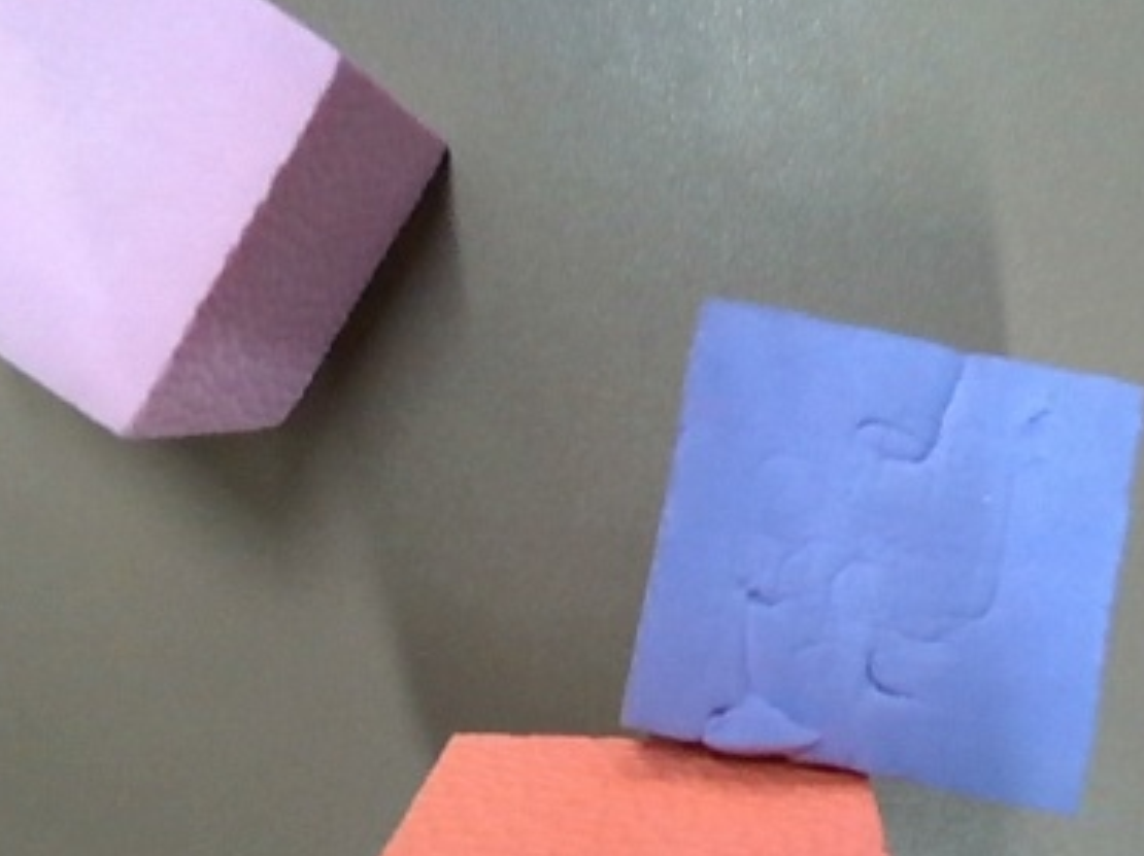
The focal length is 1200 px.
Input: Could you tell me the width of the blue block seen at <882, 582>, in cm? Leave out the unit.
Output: 5.9
